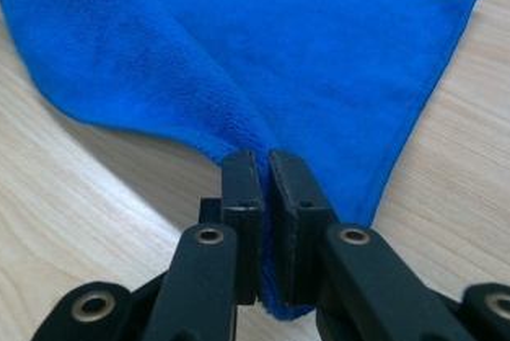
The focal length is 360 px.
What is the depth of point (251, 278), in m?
0.076
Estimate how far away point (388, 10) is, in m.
0.254
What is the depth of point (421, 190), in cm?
16.9
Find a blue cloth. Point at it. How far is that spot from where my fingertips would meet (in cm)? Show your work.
Where the fingertips would meet: at (257, 177), depth ≈ 11.2 cm
Blue cloth: at (225, 56), depth ≈ 22.8 cm
Forward = object depth − fingertip depth = 22.8 − 11.2 = 11.6 cm
Right of the fingertips ≈ -1.1 cm
Down from the fingertips ≈ -7.1 cm
Straight-line distance = √(forward² + right² + down²) = √(11.6² + (-1.1)² + (-7.1)²) = 13.6 cm
